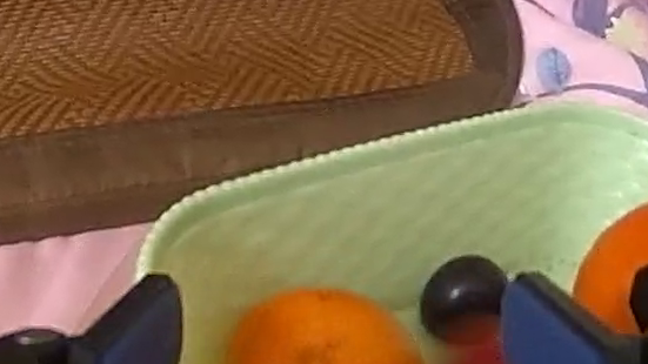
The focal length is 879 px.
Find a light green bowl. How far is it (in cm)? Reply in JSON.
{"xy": [334, 209], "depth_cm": 22.9}
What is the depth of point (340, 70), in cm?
33.7
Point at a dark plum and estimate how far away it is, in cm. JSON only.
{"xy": [457, 298], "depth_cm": 23.5}
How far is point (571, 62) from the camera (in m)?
0.364
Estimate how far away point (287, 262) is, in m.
0.223
